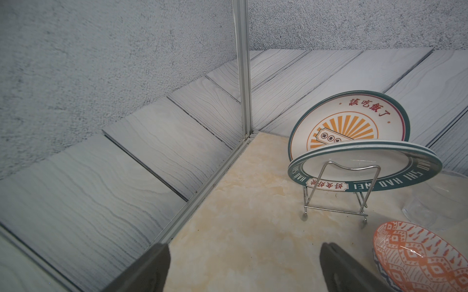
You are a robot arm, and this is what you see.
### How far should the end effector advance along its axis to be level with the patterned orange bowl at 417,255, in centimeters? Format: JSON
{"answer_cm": 10.1}

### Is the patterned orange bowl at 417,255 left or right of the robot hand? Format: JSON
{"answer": "right"}

